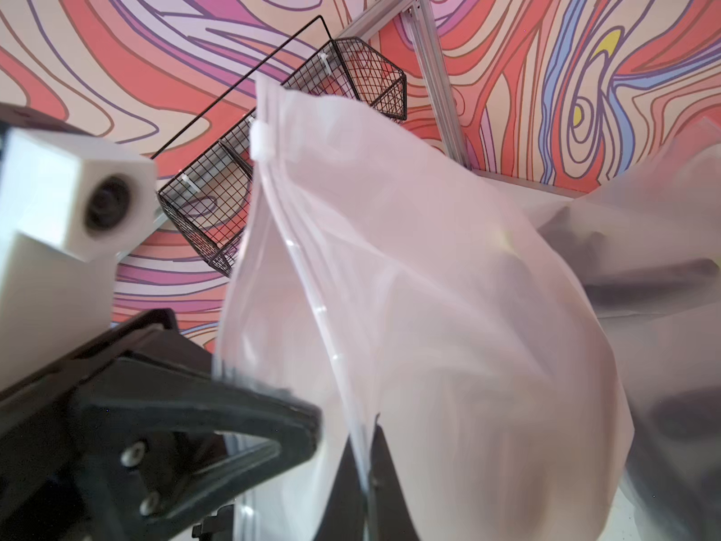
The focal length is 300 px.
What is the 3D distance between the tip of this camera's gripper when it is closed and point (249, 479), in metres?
0.052

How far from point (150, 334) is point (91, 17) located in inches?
18.36

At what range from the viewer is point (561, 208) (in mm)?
537

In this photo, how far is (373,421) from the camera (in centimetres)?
9.0

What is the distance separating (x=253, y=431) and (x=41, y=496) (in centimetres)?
6.9

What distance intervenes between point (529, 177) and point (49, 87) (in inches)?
31.48

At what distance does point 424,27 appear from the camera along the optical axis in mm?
575

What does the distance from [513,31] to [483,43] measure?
0.059 m

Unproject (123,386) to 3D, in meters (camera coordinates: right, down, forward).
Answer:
(-0.078, 0.036, 0.103)

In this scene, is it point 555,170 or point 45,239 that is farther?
point 555,170

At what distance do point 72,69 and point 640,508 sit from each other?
31.59 inches

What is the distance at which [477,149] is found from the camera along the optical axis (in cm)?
71.3

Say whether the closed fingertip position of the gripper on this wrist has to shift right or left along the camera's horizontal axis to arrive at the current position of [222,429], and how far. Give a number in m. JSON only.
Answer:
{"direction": "left", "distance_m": 0.051}

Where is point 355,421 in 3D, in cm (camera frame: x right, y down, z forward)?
(-0.1, 3.8, 8.2)

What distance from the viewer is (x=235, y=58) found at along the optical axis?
45.4cm

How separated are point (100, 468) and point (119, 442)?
10mm

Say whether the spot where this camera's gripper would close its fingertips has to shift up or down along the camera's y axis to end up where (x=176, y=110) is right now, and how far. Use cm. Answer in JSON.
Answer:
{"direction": "up", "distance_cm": 26.8}

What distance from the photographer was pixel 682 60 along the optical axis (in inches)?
14.19

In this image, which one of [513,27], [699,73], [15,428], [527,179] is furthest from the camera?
[527,179]

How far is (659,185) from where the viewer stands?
44.7 cm

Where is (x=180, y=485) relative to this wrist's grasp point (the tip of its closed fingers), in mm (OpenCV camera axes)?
(-73, 28, 25)

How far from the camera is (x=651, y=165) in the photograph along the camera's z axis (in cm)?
45.2

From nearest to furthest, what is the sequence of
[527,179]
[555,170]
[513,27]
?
1. [513,27]
2. [555,170]
3. [527,179]

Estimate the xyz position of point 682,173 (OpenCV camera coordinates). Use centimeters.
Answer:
(46.5, -13.0, 42.4)

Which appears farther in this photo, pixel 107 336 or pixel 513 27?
pixel 513 27

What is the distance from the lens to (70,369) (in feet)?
0.339

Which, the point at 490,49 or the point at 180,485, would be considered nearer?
the point at 180,485
